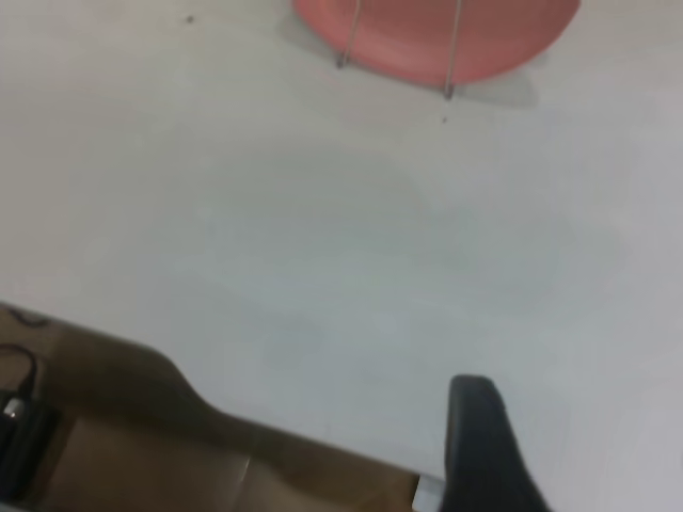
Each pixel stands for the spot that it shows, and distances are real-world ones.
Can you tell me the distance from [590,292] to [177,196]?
0.944ft

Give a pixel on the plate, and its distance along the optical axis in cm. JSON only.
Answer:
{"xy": [426, 31], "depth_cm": 47.1}

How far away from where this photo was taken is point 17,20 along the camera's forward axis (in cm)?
49.3

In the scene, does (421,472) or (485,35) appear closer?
(421,472)

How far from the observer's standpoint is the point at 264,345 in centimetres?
41.7

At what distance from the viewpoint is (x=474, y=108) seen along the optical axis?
0.482 m

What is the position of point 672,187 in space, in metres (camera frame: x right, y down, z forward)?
(0.240, -0.053, 0.466)

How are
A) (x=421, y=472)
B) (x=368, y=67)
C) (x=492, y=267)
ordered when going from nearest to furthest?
(x=421, y=472)
(x=492, y=267)
(x=368, y=67)

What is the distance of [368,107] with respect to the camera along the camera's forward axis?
1.573ft

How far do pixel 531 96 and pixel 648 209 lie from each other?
4.59 inches

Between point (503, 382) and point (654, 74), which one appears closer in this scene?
point (503, 382)

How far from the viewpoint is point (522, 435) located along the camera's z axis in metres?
0.404

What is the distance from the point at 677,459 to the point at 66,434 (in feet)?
4.187

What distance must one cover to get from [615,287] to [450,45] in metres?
0.204

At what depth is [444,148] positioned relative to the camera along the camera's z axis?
0.470 m

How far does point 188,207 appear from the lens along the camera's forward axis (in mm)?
448

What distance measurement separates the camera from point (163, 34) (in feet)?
1.619

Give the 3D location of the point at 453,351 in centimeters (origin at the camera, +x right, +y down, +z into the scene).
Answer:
(7.6, 5.8, 42.0)
